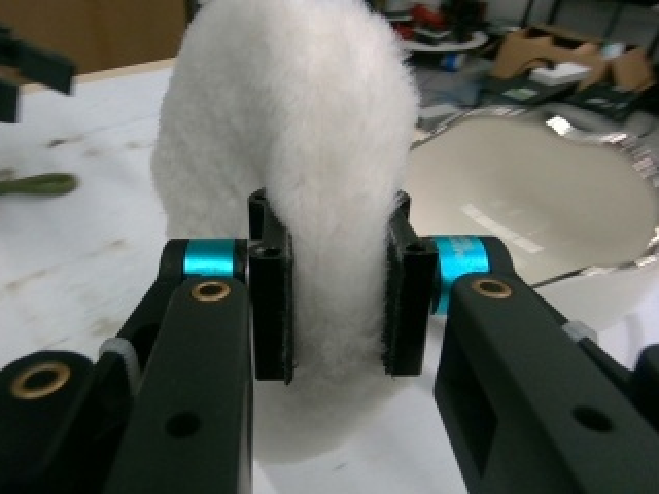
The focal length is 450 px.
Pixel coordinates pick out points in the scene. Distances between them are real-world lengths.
distance between pixel (x=590, y=169) and pixel (x=324, y=110)	187mm.
estimated depth of pixel (x=429, y=29)	2613mm.
larger camera distance pixel (x=324, y=110) or pixel (x=464, y=280)	Pixel (x=324, y=110).
